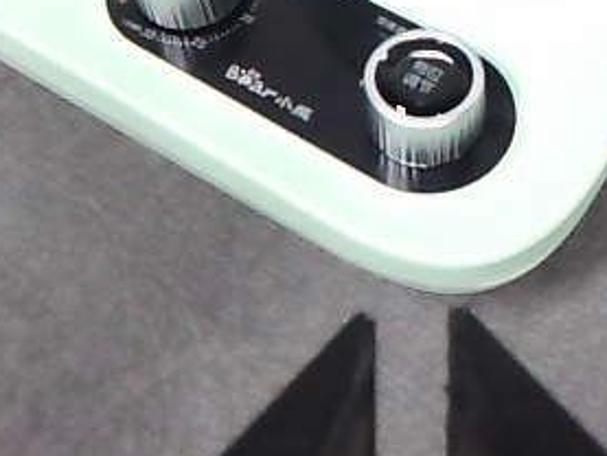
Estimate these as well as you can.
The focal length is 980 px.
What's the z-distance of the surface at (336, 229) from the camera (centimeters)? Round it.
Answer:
About 27 centimeters
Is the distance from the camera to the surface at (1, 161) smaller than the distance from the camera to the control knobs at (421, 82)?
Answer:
No
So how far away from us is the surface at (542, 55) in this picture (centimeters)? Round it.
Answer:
About 28 centimeters
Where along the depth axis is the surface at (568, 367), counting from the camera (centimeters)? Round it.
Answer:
About 30 centimeters
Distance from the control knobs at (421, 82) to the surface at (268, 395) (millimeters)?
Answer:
About 107 millimeters
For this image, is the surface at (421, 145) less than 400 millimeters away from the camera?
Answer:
Yes
